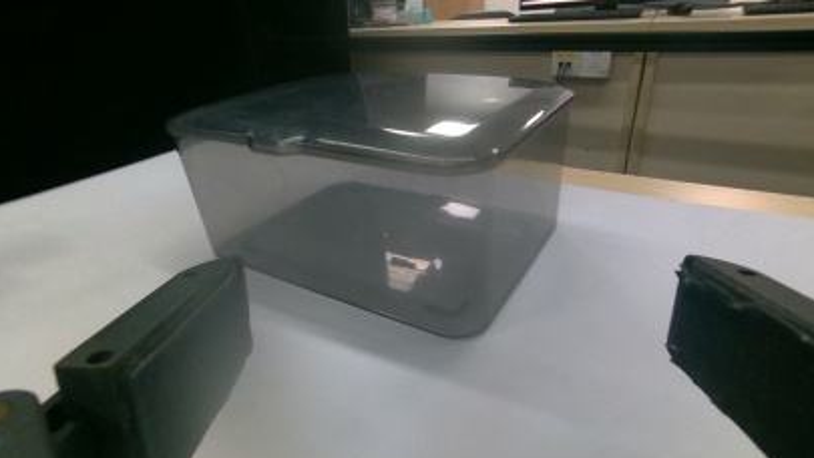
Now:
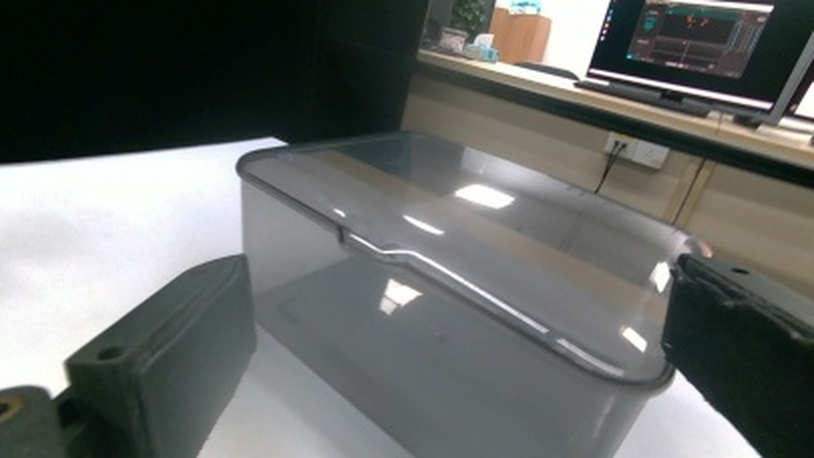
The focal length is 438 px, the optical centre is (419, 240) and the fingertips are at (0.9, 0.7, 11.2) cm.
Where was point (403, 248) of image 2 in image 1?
[294, 136]
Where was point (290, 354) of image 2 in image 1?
[275, 279]
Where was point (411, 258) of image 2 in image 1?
[301, 141]
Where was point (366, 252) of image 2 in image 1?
[270, 151]
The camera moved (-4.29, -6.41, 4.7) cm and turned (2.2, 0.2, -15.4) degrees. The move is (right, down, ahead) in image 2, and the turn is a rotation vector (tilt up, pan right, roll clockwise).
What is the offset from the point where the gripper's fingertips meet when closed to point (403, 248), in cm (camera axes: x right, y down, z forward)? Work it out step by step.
Same point in image 1: (294, 136)
Lens distortion: small
With the camera's turn undone = (294, 136) rotated by (-2.2, -0.2, 15.4) degrees = (323, 124)
Disparity in y = 124 - 248 = -124 px
Pixels from centre = 124 - 240 = -116 px
Depth = (focal length * move down - pixels from centre * move ahead) / disparity = (438 * (-6.41) - (-116) * 4.7) / (-124) = (-2807.58 - (-545.2)) / (-124) = -2262.38 / (-124) = 18.2 cm
Right of the camera = (x - centre x) * depth / focal length = (403 - 419) * 18.2 / 438 = -0.7 cm
Down from the camera = (y - centre y) * depth / focal length = (248 - 240) * 18.2 / 438 = 0.3 cm
From the fingertips = (right, down, depth) - fingertips = (-0.7, 0.3, 18.2) - (0.9, 0.7, 11.2) = (-1.6, -0.4, 7.0) cm
Would the fingertips close on that exact spot? no
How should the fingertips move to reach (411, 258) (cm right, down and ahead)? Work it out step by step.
Same point in image 1: (301, 141)
Lens distortion: small
With the camera's turn undone = (301, 141) rotated by (-2.2, -0.2, 15.4) degrees = (329, 131)
Disparity in y = 131 - 258 = -127 px
Pixels from centre = 131 - 240 = -109 px
Depth = (focal length * move down - pixels from centre * move ahead) / disparity = (438 * (-6.41) - (-109) * 4.7) / (-127) = (-2807.58 - (-512.3)) / (-127) = -2295.28 / (-127) = 18.1 cm
Right of the camera = (x - centre x) * depth / focal length = (411 - 419) * 18.1 / 438 = -0.3 cm
Down from the camera = (y - centre y) * depth / focal length = (258 - 240) * 18.1 / 438 = 0.7 cm
From the fingertips = (right, down, depth) - fingertips = (-0.3, 0.7, 18.1) - (0.9, 0.7, 11.2) = (-1.2, 0.0, 6.9) cm
Would the fingertips close on that exact spot? no
